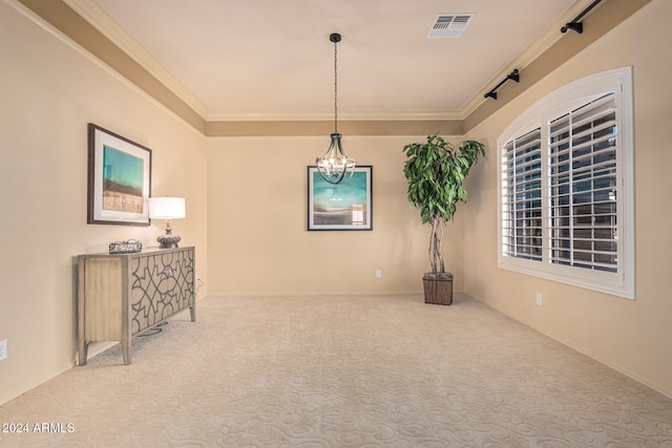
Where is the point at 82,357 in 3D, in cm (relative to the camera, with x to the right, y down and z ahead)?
(-200, 105, 267)

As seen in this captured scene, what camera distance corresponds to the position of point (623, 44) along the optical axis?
2.48 metres

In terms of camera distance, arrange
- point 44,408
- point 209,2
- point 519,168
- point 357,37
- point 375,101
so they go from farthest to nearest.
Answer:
1. point 375,101
2. point 519,168
3. point 357,37
4. point 209,2
5. point 44,408

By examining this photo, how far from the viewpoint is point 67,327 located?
260cm

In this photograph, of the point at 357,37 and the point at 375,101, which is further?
the point at 375,101

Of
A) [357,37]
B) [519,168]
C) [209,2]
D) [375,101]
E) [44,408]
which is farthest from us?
[375,101]

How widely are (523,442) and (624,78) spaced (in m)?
2.56

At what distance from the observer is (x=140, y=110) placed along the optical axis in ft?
11.7

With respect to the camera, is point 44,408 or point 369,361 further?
point 369,361

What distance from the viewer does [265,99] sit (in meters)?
4.76

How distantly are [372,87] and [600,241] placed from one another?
9.95 ft

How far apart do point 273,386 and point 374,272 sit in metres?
3.29

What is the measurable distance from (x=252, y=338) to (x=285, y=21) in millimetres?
2943

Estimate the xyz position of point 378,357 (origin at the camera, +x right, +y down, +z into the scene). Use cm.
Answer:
(35, 111, 282)

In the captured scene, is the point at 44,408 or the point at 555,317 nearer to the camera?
the point at 44,408

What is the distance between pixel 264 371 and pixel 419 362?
3.99 ft

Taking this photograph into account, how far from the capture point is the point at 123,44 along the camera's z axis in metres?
3.21

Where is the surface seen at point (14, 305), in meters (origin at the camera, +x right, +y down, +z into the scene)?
(-2.07, 0.53, 2.18)

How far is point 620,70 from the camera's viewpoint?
250 centimetres

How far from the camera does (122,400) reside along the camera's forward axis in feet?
6.99

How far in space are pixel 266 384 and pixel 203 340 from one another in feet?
4.06

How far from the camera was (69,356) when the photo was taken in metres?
2.62

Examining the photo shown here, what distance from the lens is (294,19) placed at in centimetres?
295
